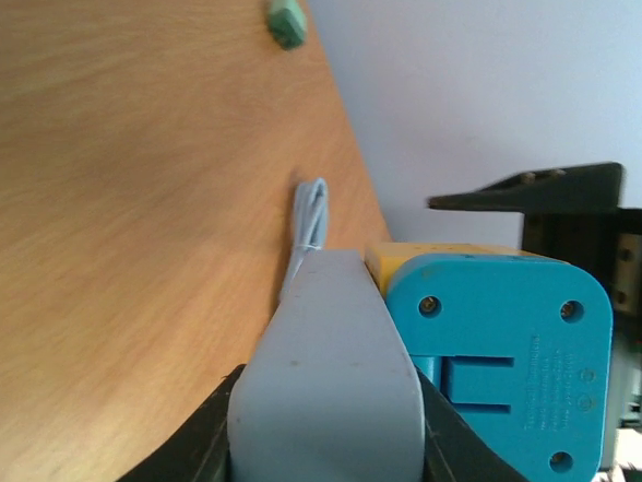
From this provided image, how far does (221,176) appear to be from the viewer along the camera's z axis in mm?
332

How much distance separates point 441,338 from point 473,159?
2.011 ft

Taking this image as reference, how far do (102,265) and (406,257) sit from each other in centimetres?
17.6

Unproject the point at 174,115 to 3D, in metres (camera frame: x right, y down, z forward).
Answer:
(-0.103, -0.088, 0.296)

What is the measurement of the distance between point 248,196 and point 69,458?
222mm

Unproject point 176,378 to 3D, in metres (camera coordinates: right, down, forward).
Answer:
(-0.087, 0.083, 0.258)

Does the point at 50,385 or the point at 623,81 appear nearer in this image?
the point at 50,385

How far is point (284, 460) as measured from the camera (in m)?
0.063

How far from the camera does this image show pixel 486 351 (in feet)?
0.359

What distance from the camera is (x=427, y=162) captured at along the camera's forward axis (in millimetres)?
687

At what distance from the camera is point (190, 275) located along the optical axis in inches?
11.18

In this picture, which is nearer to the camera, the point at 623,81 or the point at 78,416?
the point at 78,416

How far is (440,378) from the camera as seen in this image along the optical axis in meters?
0.113

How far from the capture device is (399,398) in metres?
0.062

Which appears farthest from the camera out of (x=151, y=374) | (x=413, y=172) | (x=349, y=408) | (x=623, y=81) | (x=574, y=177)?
(x=413, y=172)

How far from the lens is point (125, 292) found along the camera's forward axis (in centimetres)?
23.7

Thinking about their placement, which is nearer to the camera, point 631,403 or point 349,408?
point 349,408

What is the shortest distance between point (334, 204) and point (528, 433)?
0.428 m

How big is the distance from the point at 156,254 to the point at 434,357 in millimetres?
200

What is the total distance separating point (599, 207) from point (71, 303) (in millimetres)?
246

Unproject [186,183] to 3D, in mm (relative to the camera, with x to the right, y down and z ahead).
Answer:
(-94, -40, 296)

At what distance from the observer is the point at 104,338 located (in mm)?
221

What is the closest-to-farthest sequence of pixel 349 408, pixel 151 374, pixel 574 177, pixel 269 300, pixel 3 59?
pixel 349 408
pixel 574 177
pixel 3 59
pixel 151 374
pixel 269 300
